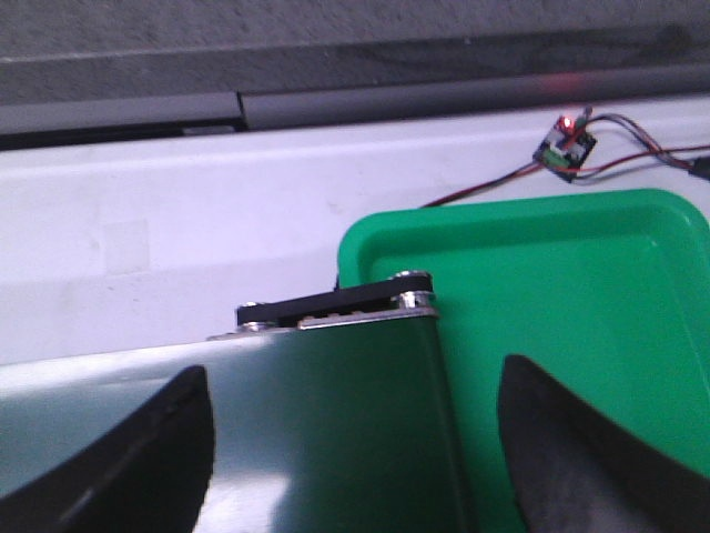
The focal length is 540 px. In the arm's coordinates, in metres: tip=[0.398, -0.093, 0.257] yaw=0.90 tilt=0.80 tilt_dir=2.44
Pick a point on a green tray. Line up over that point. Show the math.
Green tray: pixel (588, 283)
Spot straight below the gripper: (357, 468)
Error right in the image ~ 0.167 m
Error up in the image ~ 0.124 m
Image right, in the arm's axes = (cos(yaw), sin(yaw)) = (cos(0.90), sin(0.90)) = (0.622, 0.783)
Image up, in the arm's axes = (-sin(yaw), cos(yaw)) = (-0.783, 0.622)
Move = error right * image right + error up * image up = 0.167 * (0.622, 0.783) + 0.124 * (-0.783, 0.622) = (0.007, 0.208) m
Target = tip + move = (0.398, -0.093) + (0.007, 0.208) = (0.405, 0.115) m
Length of the move = sqrt(0.007**2 + 0.208**2) = 0.208 m
Lined up before moving (within 0.02 m)? 0.208 >= 0.02, so no
